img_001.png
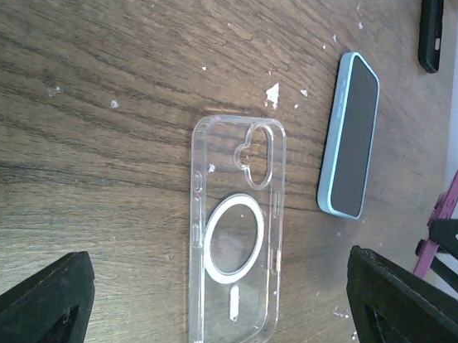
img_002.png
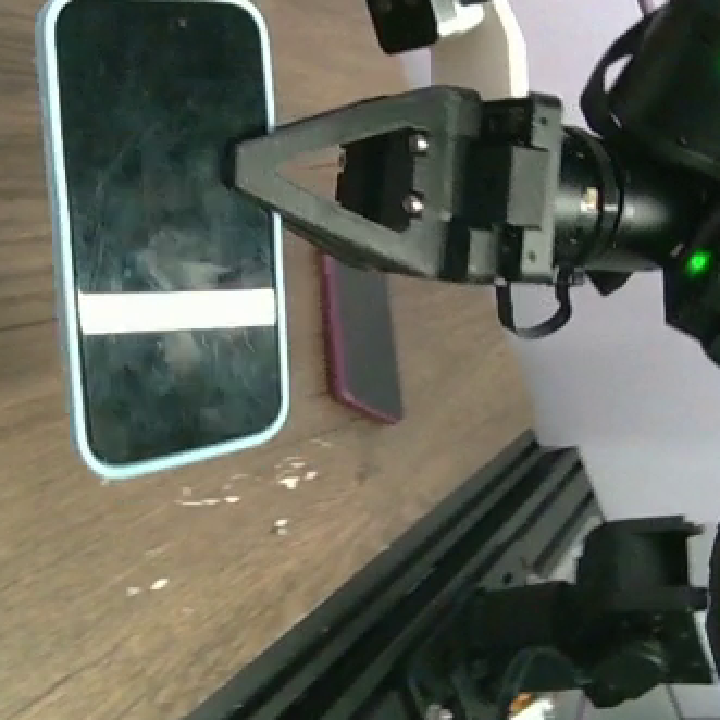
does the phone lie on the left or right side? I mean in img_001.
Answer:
Right
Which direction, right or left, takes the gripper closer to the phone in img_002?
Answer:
Left
